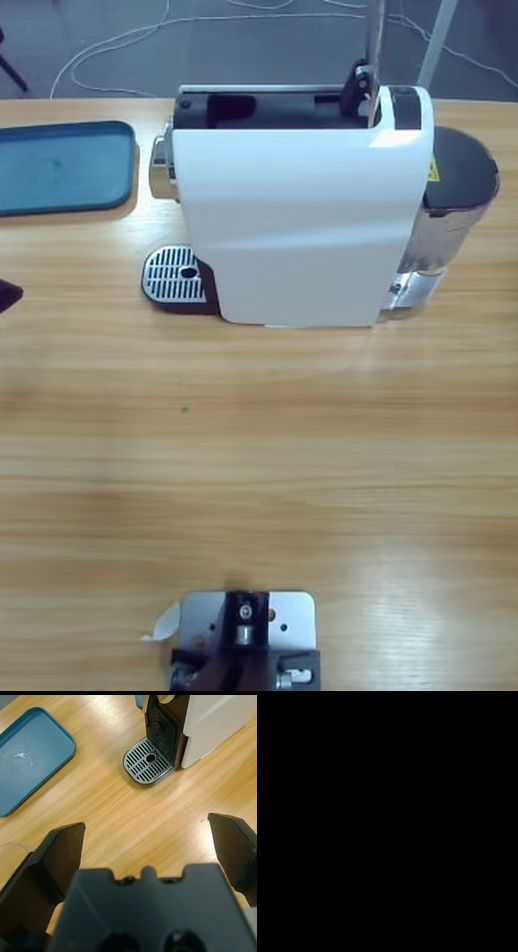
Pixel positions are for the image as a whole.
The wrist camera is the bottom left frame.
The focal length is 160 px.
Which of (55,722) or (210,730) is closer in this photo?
(210,730)

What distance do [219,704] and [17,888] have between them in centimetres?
27.7

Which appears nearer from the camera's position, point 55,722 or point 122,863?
point 122,863

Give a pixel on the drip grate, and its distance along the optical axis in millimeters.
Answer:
(148, 760), 315 millimeters

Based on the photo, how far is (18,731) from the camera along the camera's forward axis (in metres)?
0.409

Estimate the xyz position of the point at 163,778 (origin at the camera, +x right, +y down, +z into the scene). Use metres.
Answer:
(0.071, -0.090, 0.321)

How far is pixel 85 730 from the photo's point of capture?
0.383 metres

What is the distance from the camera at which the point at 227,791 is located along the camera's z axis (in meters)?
0.302

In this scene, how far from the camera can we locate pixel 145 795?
33.0 cm

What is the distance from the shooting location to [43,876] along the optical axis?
0.080 metres

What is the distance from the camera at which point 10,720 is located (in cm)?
42.5

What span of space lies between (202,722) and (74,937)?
0.266 meters

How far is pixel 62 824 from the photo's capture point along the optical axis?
0.349 metres

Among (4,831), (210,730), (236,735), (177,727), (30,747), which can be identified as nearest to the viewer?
(177,727)

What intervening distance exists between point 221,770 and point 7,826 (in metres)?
0.464

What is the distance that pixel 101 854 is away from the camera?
322mm

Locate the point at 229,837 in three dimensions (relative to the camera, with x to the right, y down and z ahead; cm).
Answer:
(6.0, 0.8, 8.8)

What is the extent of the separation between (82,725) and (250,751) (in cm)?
36.9
